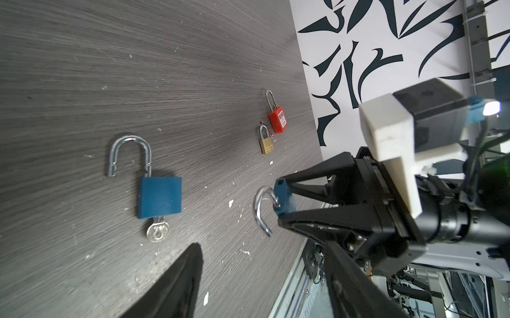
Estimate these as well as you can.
Operator: In standard image coordinates, is the x value of the silver shackle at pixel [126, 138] greater than half the image width?
(A) no (B) yes
Robot: A
Operator: To shrink the gap between the silver shackle and the brass padlock at pixel [266, 141], which way in the picture should the silver shackle be slid, left or right?
(A) left (B) right
Robot: B
Operator: If a spotlight sweeping sideways lit the silver key at pixel [158, 231] first and then the brass padlock at pixel [266, 141], which way was it moving, right or left?
(A) right (B) left
Robot: A
Operator: With +z pointing forward from the camera, does the red padlock at pixel [277, 116] have the greater z coordinate compared with the silver key at pixel [158, 231]?
(A) no (B) yes
Robot: B
Operator: If a background remover erased everything farther away than the nearer of the silver shackle and the red padlock at pixel [277, 116], would the silver shackle be erased?
(A) yes (B) no
Robot: B
Operator: For someone standing across from the camera and looking straight back at it, is the silver key at pixel [158, 231] to the right or left of the red padlock at pixel [277, 116]?
(A) right (B) left
Robot: A
